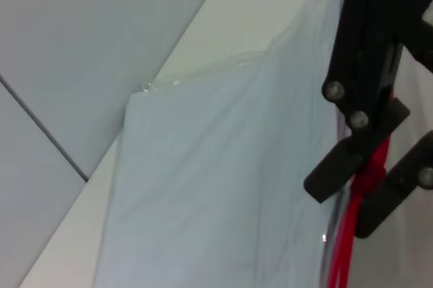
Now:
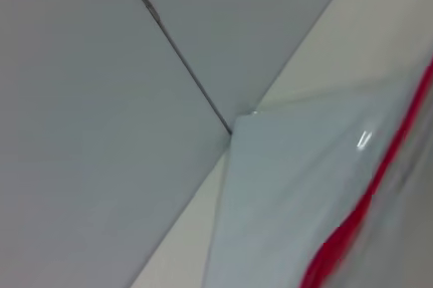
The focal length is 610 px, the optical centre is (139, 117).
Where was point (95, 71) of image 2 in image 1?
out of view
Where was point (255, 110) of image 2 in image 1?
[110, 150]
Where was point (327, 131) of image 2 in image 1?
[177, 174]
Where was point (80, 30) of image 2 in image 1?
out of view
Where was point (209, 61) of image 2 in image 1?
[53, 103]
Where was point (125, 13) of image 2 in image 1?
out of view
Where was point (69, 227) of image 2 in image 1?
out of view
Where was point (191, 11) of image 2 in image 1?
[27, 50]
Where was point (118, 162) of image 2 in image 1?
out of view
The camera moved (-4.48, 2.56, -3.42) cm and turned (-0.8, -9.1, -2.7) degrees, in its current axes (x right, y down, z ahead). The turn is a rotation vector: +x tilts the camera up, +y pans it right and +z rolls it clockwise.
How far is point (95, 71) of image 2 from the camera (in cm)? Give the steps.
Match in image 1: out of view, so can't triangulate
Depth ≈ 40.1 cm
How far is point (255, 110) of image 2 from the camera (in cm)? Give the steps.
Match in image 1: (110, 150)
Lens distortion: small
Without the rotation = (110, 150) rotated by (0.8, 9.1, 2.7) degrees = (206, 142)
Shift in x = 206 − 255 = -49 px
Pixels from centre = 206 − 139 = 67 px
Depth = (focal length × move right − pixels from centre × move ahead) / shift = (610 × (-4.48) − 67 × (-3.42)) / (-49) = (-2732.8 − (-229.14)) / (-49) = -2503.66 / (-49) = 51.1 cm
